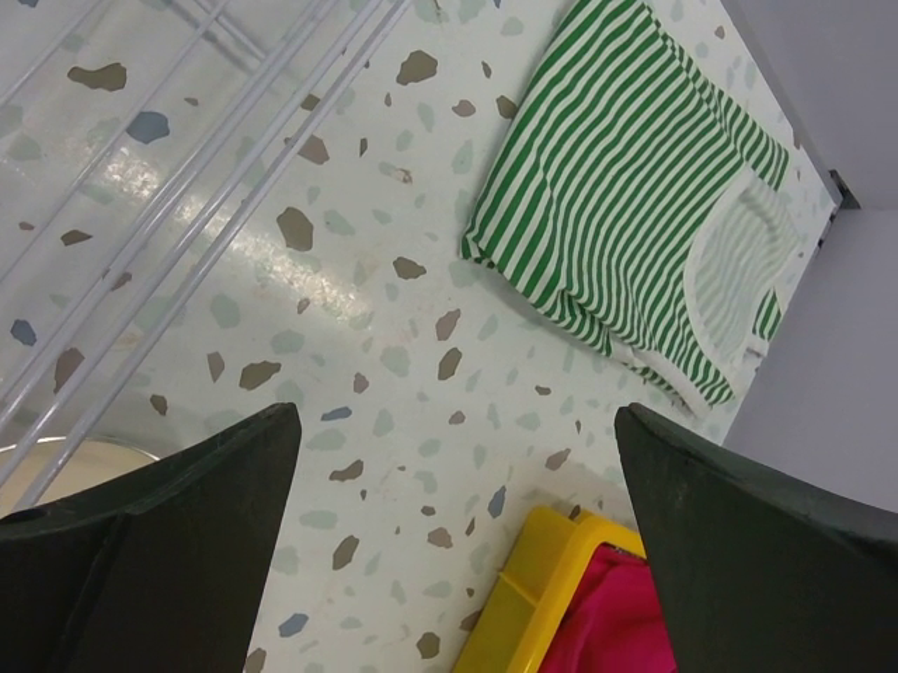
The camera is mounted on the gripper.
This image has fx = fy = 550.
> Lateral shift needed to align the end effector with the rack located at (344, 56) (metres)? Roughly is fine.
0.05 to the left
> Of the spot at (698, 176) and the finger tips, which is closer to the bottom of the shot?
the finger tips
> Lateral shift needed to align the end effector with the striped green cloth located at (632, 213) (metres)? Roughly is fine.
0.11 to the right
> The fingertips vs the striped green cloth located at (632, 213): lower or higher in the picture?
lower
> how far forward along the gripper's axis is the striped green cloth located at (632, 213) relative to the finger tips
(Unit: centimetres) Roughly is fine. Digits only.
21
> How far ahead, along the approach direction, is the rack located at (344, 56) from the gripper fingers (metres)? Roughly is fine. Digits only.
0.19
